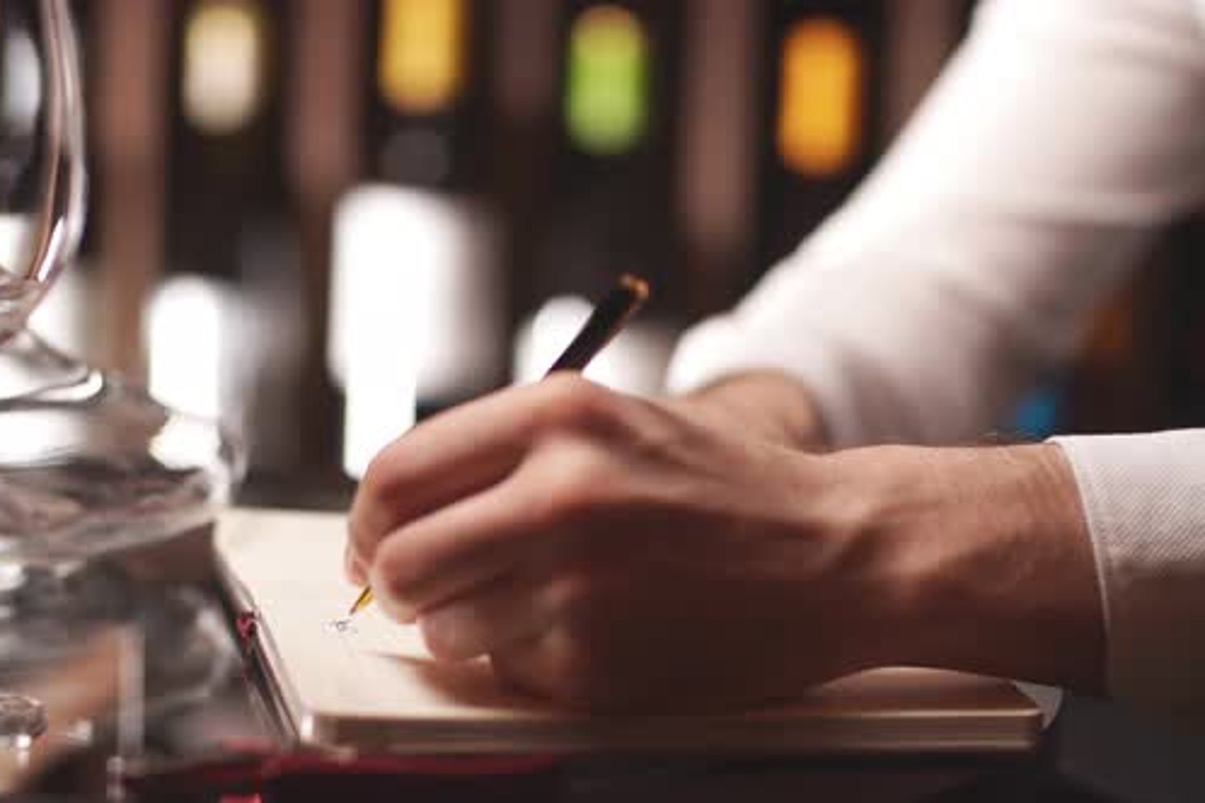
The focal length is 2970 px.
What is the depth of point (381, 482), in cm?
71.2
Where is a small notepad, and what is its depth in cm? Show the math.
Position in the image: (477, 712)
Opposite edges: (238, 603), (1029, 748)
Span in the image = √((1029 - 238)² + (748 - 603)²) = 804 px
Physical span ≈ 19.4 cm
Distance = focal length × physical span / span in the image = 2970 × 19.4 / 804 = 71.7 cm
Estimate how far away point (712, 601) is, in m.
0.712
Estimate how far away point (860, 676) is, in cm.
75.2
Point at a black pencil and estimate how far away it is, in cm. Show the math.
Position in the image: (579, 349)
Opposite edges: (349, 615), (642, 279)
Span in the image = √((642 - 349)² + (615 - 279)²) = 446 px
Physical span ≈ 11.5 cm
Distance = focal length × physical span / span in the image = 2970 × 11.5 / 446 = 76.6 cm
